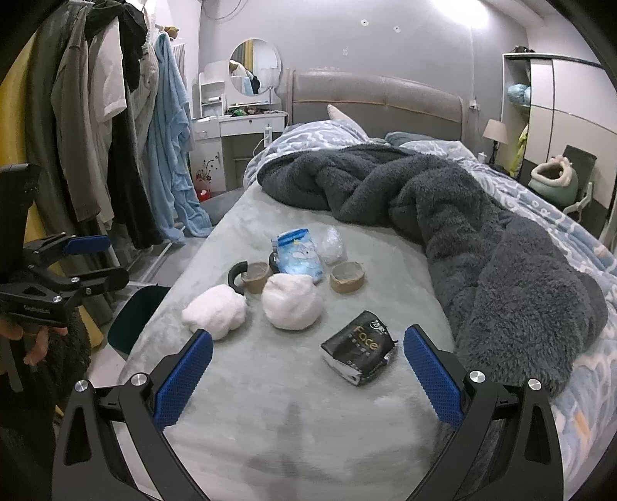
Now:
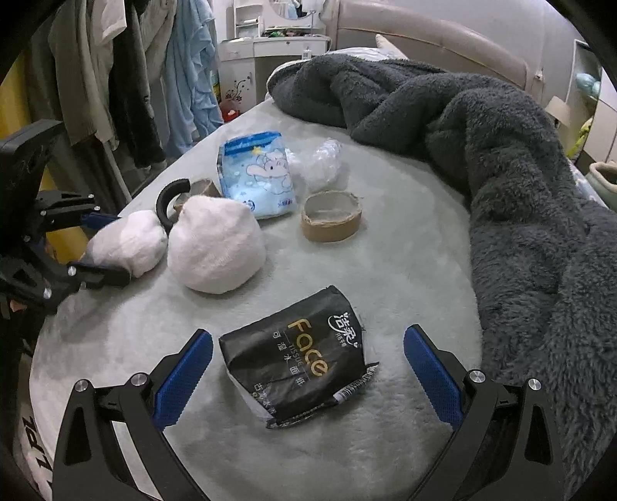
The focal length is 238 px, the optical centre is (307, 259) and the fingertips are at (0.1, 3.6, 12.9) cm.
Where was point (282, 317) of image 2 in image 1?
[348, 327]
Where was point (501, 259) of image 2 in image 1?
[448, 278]
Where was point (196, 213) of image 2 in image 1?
[287, 283]
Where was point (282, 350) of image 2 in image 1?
[354, 342]
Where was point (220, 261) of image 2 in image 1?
[306, 308]
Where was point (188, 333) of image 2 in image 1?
[292, 354]
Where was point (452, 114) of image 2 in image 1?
[406, 195]
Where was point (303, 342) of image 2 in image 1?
[362, 336]
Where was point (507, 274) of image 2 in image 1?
[452, 284]
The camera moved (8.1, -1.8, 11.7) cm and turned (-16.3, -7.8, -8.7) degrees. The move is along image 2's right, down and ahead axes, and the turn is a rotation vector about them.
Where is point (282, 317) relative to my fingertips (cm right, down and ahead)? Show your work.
Same point in image 1: (348, 327)
Lens distortion: small
With the camera's turn undone = (348, 327) rotated by (16.3, 7.8, 8.7) degrees = (374, 266)
Shift in x = 374 - 282 = 92 px
Pixels from centre = 374 - 307 = 67 px
Depth = (focal length * move right - pixels from centre * move ahead) / shift = (238 * 8.1 - 67 * 11.7) / 92 = (1927.8 - 783.9) / 92 = 1143.9 / 92 = 12.4 cm
Right of the camera = (x - centre x) * depth / focal length = (282 - 307) * 12.4 / 238 = -1.3 cm
Down from the camera = (y - centre y) * depth / focal length = (317 - 259) * 12.4 / 238 = 3.0 cm
From the fingertips = (right, down, depth) - fingertips = (-1.3, 3.0, 12.4) - (0.1, 3.6, 12.9) = (-1.4, -0.6, -0.5) cm
Between the fingers? yes
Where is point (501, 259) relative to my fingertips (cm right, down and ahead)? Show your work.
Same point in image 1: (448, 278)
Lens distortion: too large to triangulate
Depth by eye ≈ 13.2 cm
Right of the camera ≈ 14.3 cm
Down from the camera ≈ 0.0 cm
From the fingertips = (right, down, depth) - fingertips = (14.3, 0.0, 13.2) - (0.1, 3.6, 12.9) = (14.2, -3.6, 0.3) cm
Between the fingers? no
